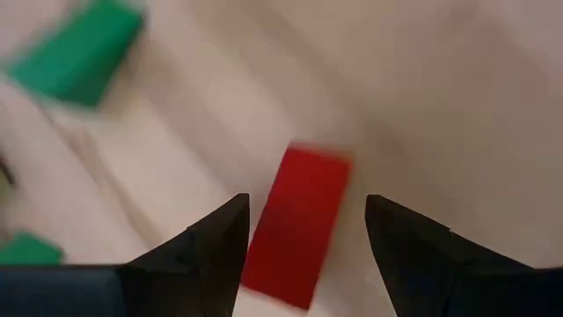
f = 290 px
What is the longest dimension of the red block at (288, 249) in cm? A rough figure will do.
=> Approx. 6 centimeters
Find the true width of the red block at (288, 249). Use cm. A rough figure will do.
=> Approx. 3 centimeters
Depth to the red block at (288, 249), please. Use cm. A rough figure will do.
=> Approx. 11 centimeters
